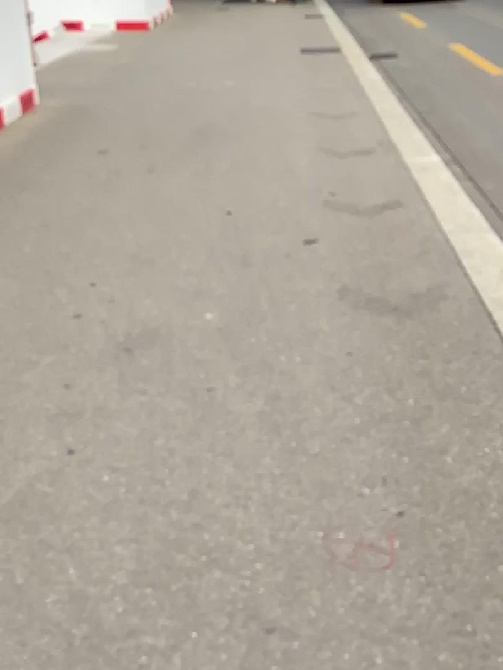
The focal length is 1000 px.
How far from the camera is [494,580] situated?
2.23 metres

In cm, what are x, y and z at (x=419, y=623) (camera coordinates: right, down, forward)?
(35, 60, 211)

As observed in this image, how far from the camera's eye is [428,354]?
3386 mm

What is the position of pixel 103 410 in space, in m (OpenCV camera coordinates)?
(-0.44, 0.22, 3.02)

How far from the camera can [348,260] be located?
4314 millimetres

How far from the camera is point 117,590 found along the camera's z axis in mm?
2242

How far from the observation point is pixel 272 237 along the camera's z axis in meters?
4.62

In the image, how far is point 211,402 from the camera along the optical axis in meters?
3.07

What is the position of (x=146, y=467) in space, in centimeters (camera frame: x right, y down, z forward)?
(-28, 35, 271)

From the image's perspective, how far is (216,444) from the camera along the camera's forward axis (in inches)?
111

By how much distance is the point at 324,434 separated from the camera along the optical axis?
2.86m

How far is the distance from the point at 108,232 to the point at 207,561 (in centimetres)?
268

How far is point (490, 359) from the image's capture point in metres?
3.36
